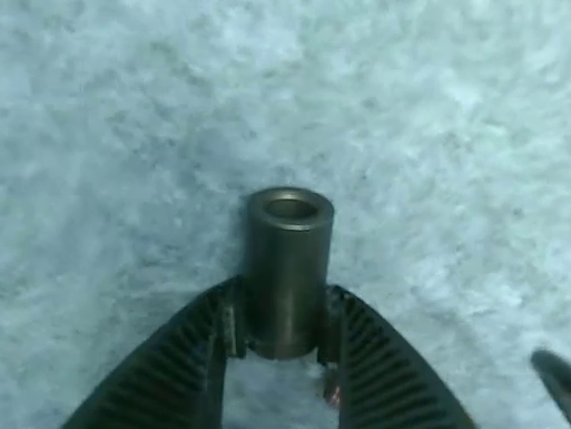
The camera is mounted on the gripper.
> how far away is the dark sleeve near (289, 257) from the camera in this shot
98mm
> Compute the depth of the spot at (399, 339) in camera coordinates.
100mm
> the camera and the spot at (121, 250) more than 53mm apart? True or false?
true
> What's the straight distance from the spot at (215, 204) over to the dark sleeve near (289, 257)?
23mm
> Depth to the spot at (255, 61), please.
97mm
